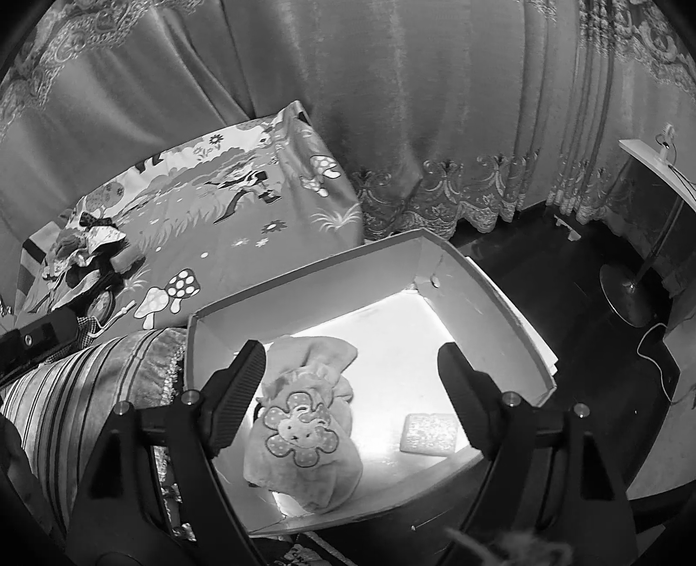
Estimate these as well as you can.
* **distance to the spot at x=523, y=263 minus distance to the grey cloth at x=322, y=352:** 29.7 inches
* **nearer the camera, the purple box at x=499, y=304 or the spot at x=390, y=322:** the purple box at x=499, y=304
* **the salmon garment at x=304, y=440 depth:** 8.3 inches
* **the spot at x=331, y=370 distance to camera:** 11.2 inches
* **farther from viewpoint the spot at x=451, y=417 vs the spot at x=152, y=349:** the spot at x=451, y=417
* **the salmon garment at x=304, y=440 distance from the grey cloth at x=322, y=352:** 4.7 inches
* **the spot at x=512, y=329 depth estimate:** 8.9 inches
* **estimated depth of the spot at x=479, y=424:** 2.7 inches
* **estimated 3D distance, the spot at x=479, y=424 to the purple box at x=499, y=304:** 7.9 inches
